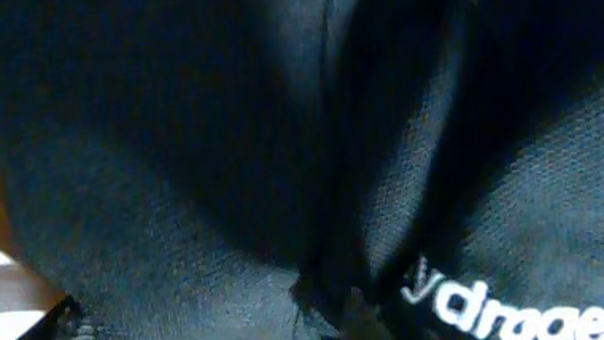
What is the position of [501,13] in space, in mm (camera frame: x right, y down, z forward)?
(30, -24, 81)

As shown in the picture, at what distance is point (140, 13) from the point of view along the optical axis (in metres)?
0.07

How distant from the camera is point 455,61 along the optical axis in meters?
0.08

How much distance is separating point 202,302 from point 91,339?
0.02 metres

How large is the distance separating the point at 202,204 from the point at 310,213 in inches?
0.78

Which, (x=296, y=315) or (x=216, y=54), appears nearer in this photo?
(x=216, y=54)

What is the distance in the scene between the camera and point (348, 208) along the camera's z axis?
90 millimetres

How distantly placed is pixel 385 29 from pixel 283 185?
0.100ft

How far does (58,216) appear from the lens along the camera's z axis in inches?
3.05

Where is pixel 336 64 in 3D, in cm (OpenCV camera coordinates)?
(0.5, -1.7, 8.4)

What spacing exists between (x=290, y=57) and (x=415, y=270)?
0.04 meters

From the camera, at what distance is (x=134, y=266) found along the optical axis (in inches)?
3.30

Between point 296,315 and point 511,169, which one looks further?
point 296,315

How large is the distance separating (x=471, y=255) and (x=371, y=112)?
2.6cm

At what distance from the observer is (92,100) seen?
2.77 inches

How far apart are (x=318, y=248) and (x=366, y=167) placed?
0.02m

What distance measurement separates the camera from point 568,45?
3.05 inches

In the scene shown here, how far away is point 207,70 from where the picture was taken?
75 millimetres

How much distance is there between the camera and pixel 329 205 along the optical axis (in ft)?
0.31

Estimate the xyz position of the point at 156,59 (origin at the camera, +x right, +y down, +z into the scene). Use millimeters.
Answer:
(-21, -16, 71)
